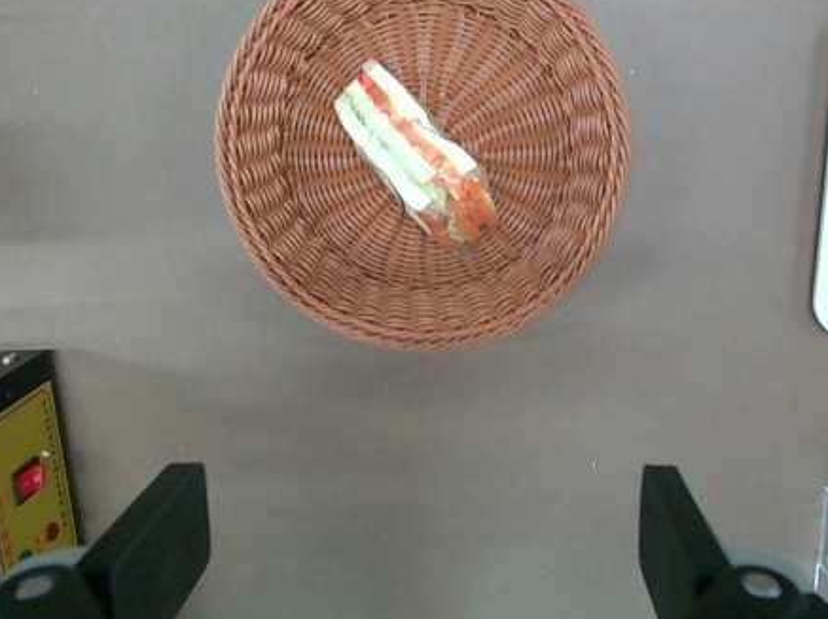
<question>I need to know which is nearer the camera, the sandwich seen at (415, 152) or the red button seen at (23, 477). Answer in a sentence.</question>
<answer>Depth-wise, of the sandwich seen at (415, 152) and the red button seen at (23, 477), the nearer is the sandwich.</answer>
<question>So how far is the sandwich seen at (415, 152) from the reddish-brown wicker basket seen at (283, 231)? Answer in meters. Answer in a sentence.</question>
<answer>As the crow flies, the sandwich seen at (415, 152) to the reddish-brown wicker basket seen at (283, 231) is 0.148 m.</answer>
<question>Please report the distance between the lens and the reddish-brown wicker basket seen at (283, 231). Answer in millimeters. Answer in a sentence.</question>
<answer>The camera is separated from the reddish-brown wicker basket seen at (283, 231) by 554 mm.</answer>
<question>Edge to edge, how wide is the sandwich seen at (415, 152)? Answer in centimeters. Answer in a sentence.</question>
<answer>The estimated width of the sandwich seen at (415, 152) is 4.6 cm.</answer>
